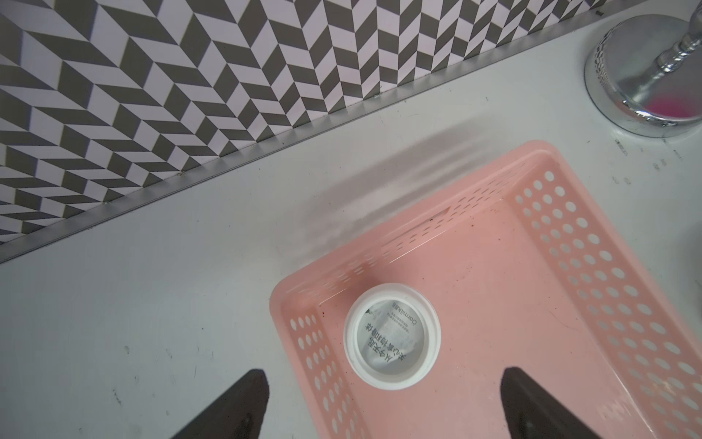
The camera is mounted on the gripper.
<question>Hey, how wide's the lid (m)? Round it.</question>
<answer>0.07 metres</answer>
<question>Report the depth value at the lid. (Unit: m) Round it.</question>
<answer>0.18 metres</answer>
